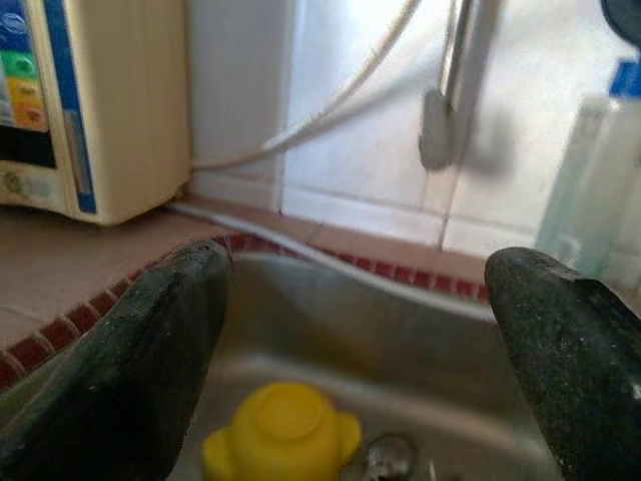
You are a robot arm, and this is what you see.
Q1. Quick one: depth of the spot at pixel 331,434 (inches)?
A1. about 13.6 in

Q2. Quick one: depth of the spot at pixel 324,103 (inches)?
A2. about 16.8 in

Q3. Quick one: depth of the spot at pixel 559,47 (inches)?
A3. about 13.9 in

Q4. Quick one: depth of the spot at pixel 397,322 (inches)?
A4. about 14.9 in

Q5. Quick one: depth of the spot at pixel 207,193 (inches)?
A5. about 20.0 in

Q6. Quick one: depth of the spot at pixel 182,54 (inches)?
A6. about 17.1 in

